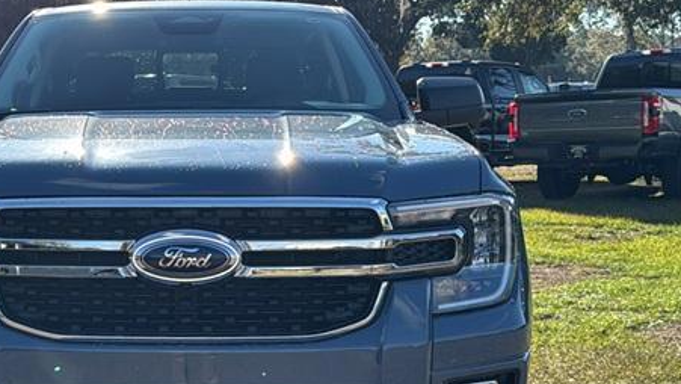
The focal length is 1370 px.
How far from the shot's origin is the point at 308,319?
11.8ft

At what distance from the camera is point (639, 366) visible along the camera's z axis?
23.6ft

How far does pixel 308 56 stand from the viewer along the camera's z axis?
534 centimetres

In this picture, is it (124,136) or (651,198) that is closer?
(124,136)

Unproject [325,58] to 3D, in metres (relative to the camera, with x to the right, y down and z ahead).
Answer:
(-0.06, -0.52, 5.36)

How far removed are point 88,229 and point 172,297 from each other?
0.28 m

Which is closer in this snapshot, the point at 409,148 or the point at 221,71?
the point at 409,148

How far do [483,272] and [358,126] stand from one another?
87 cm

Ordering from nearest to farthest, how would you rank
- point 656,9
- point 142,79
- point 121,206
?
point 121,206
point 142,79
point 656,9

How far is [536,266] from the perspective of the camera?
1132 cm

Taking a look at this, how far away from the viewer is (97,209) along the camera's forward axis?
3.51 metres

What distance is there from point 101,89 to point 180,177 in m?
1.56

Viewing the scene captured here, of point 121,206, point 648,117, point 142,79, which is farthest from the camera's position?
point 648,117

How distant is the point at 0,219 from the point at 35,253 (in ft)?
0.42

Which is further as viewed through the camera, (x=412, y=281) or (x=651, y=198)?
(x=651, y=198)

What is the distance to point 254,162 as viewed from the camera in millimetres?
3702

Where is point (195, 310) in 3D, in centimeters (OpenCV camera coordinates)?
(-38, 31, 355)

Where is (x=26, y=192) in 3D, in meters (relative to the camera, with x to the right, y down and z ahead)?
(-0.82, 0.00, 3.55)

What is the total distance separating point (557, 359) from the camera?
24.1ft

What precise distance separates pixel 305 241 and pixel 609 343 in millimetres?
4584

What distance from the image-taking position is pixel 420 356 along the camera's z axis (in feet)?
11.8

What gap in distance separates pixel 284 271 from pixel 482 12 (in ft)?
107

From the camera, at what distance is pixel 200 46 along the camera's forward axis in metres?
5.32
